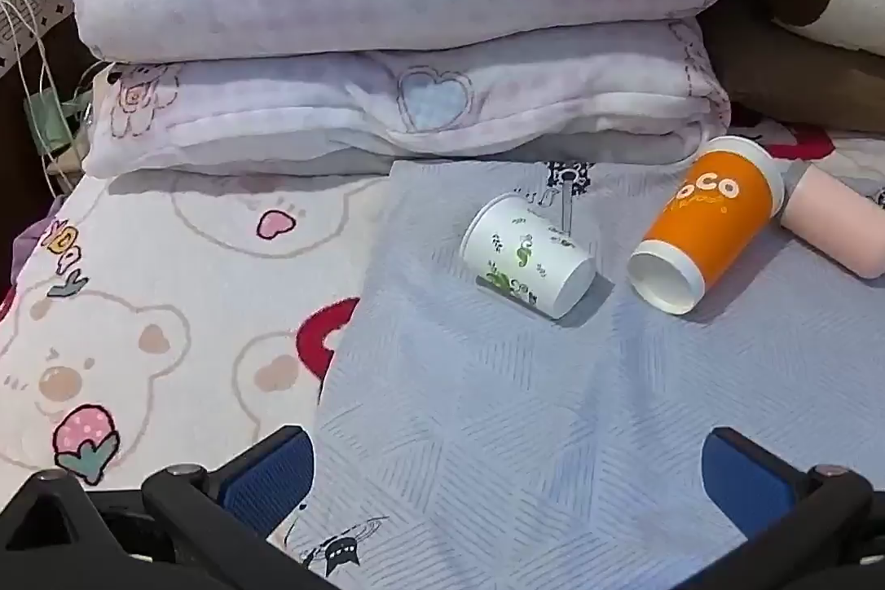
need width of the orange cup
6.6 centimeters
